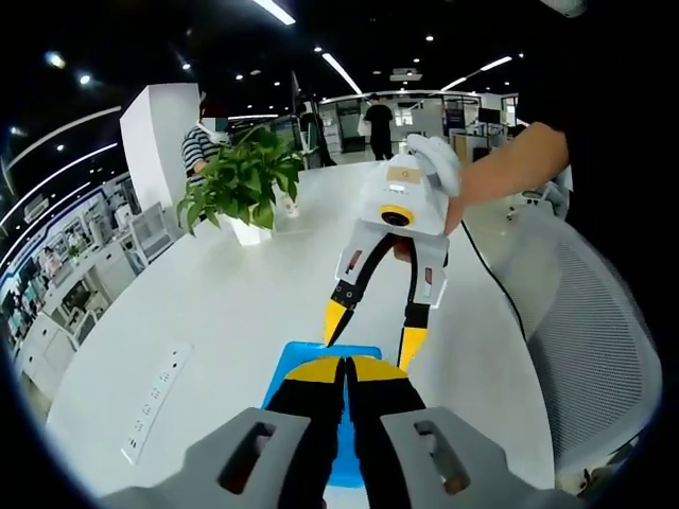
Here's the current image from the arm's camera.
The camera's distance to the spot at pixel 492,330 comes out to 0.28 metres.
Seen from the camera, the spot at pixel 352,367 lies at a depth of 0.10 metres.
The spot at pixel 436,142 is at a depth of 0.15 metres.
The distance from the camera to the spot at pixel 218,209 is 0.52 metres.
